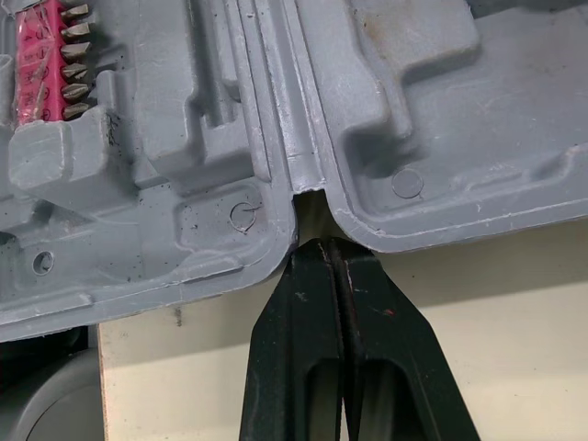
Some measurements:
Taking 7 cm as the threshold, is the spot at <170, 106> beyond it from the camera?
yes

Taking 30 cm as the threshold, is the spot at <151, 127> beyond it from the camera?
no

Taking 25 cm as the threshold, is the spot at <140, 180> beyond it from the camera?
no

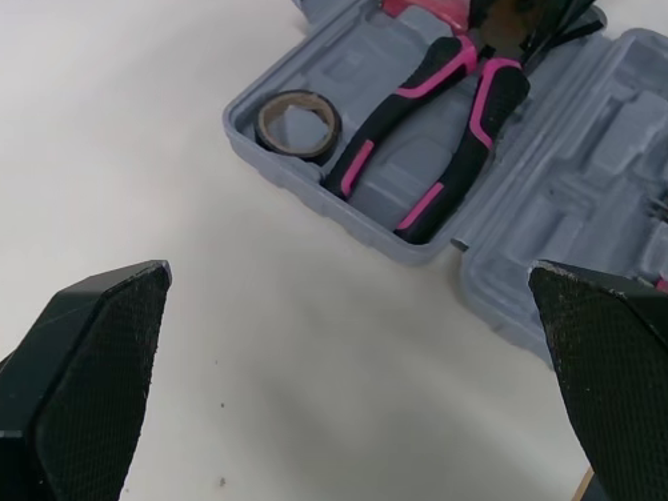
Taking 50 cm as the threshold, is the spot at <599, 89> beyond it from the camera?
no

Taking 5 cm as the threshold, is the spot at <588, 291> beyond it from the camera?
yes

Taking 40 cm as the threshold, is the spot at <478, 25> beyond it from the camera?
no

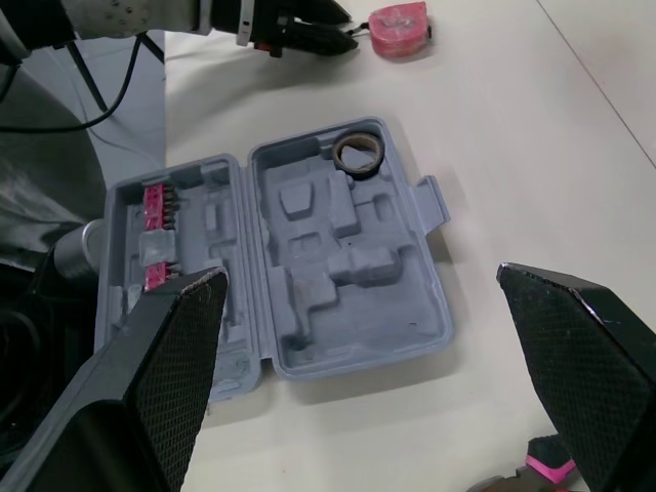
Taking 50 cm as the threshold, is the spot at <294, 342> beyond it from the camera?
no

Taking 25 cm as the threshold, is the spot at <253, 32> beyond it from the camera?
yes

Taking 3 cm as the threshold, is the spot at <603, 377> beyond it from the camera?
yes

